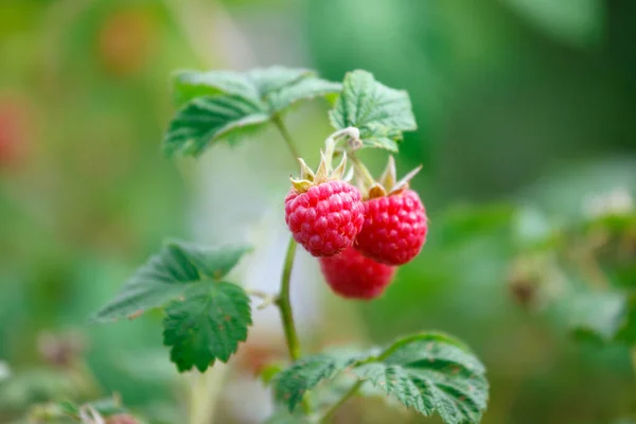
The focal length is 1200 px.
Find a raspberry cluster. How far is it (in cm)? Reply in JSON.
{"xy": [356, 227], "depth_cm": 27.1}
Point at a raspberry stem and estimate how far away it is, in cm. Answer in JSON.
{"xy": [288, 312], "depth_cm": 28.7}
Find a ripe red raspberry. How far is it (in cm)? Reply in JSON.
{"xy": [324, 216], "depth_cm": 26.2}
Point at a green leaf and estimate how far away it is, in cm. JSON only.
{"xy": [233, 103], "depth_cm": 29.7}
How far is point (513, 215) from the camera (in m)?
0.418
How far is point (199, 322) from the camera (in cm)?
27.4
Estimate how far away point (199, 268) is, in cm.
29.3
